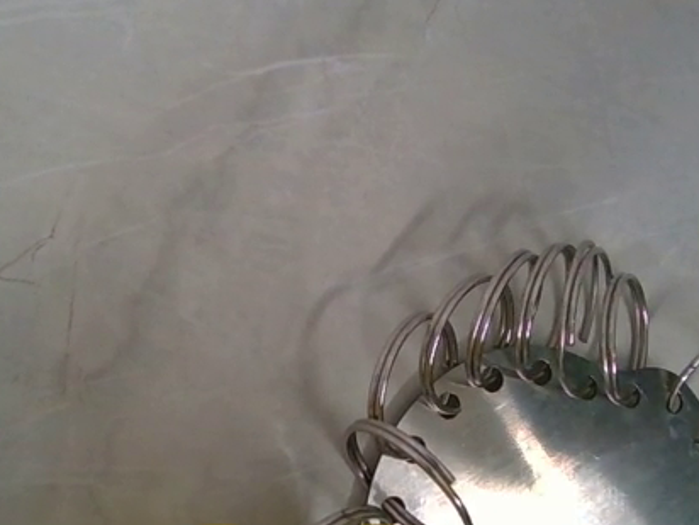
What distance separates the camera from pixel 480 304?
11.4 cm

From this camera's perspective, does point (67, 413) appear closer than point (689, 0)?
Yes

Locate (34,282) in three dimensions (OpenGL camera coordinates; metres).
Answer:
(-0.042, -0.003, -0.085)

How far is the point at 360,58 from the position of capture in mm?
109

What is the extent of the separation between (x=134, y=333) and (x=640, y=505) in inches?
3.82

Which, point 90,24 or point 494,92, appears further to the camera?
point 494,92

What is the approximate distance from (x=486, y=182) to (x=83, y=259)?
2.64 inches

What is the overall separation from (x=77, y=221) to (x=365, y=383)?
49 millimetres

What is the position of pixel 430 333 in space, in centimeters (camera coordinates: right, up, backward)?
(1.3, -1.2, -11.0)

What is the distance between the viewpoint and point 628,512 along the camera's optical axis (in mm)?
123

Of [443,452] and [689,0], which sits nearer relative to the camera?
[443,452]

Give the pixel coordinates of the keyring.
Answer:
[609,493]

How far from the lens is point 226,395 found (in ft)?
0.310

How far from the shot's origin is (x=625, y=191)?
130 millimetres

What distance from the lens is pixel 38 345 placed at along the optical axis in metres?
0.085

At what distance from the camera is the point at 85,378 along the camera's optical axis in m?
0.087

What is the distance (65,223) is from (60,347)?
17mm

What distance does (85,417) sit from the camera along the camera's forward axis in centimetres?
8.6
